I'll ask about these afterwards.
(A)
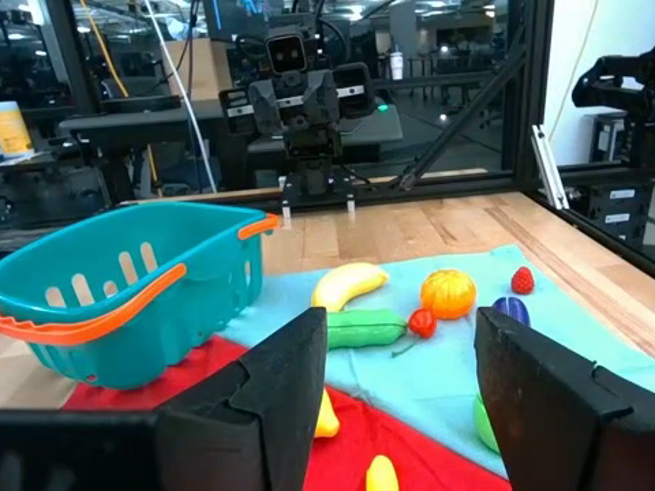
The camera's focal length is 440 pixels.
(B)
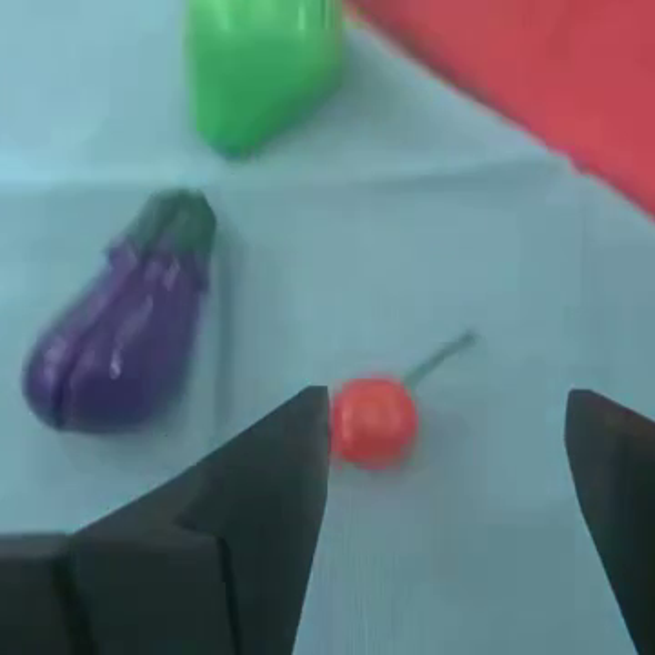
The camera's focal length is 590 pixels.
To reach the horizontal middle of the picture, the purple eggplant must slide right.
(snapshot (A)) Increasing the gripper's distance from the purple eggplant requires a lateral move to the left.
